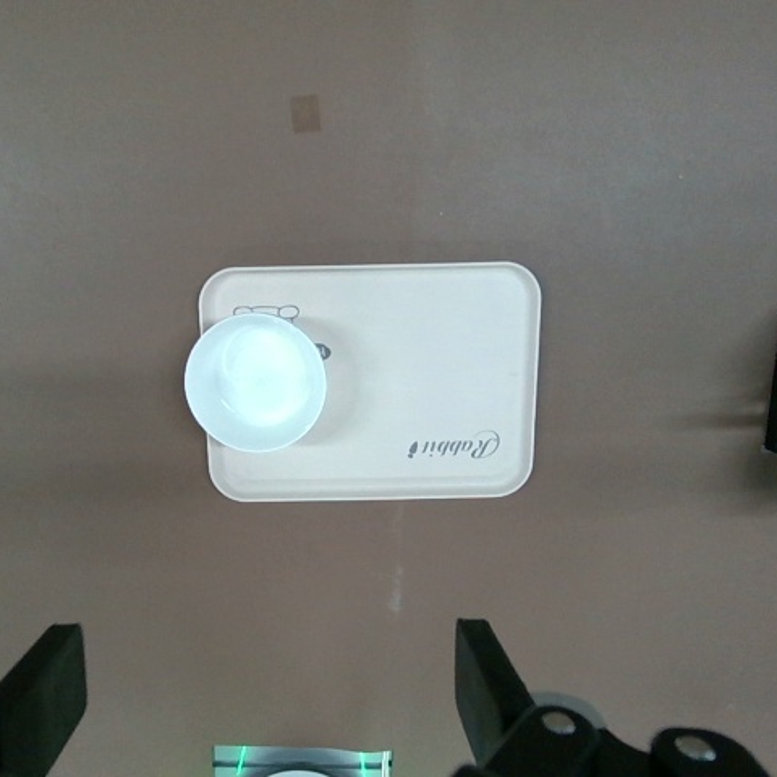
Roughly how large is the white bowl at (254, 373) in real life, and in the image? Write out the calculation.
True size: about 12.0 cm
Opposite edges: (185, 382), (326, 382)
Apparent size = 326 - 185 = 141 px
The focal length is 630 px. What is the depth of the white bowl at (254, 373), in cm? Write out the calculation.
Distance from the camera = focal length * true size / apparent size = 630 * 12.0 / 141 = 53.6 cm
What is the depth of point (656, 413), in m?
0.59
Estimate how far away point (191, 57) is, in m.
0.53
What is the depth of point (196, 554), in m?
0.62
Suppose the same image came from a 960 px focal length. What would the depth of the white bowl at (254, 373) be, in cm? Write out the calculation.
Distance from the camera = focal length * true size / apparent size = 960 * 12.0 / 141 = 81.7 cm
